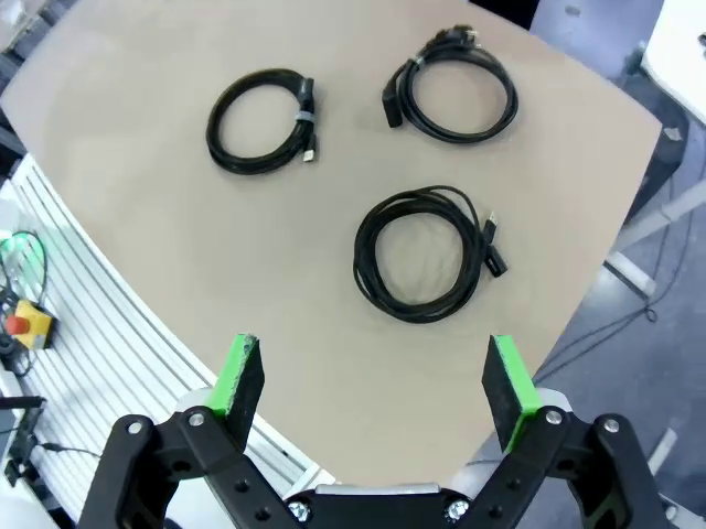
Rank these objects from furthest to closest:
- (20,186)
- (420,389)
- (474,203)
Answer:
(20,186) > (474,203) > (420,389)

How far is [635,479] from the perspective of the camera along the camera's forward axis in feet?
0.222

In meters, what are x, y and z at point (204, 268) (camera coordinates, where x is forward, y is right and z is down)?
(0.448, -0.178, -0.007)

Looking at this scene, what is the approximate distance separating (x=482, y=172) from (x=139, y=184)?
44.6cm

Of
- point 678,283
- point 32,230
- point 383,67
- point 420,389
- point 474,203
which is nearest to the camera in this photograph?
point 420,389

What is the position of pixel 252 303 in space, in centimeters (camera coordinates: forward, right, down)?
(43.2, -11.4, 3.3)

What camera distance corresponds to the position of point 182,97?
0.503 m

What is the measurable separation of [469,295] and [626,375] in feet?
3.764

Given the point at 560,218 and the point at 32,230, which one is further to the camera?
the point at 32,230

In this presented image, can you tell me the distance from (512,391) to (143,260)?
479 millimetres

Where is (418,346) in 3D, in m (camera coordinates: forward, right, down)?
(0.399, 0.065, 0.074)

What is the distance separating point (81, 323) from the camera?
2.073 feet

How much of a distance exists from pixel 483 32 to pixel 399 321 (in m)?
0.401

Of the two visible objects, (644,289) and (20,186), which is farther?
(644,289)

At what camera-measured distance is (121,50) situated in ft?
1.825

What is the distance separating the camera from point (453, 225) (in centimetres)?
41.2

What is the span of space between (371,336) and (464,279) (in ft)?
0.367

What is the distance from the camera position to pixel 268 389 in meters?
0.412

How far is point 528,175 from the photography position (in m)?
0.413

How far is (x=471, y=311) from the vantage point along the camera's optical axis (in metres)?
0.397

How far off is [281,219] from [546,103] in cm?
35.5

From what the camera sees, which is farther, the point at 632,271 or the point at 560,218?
the point at 632,271

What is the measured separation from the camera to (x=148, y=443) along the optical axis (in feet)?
0.284
